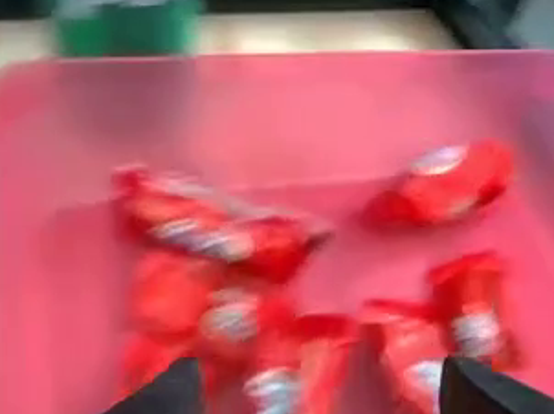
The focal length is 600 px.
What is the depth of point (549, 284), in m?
0.273
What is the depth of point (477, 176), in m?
0.277
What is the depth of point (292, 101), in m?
0.251
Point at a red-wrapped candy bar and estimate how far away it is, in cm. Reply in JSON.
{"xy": [406, 336], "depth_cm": 22.5}
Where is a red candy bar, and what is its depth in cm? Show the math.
Position in the image: (455, 180)
Endpoints: (423, 156), (454, 218)
Apparent size = sqrt((454 - 423)^2 + (218 - 156)^2) = 69 px
True size ≈ 3.2 cm
Depth = focal length * true size / apparent size = 600 * 3.2 / 69 = 27.8 cm
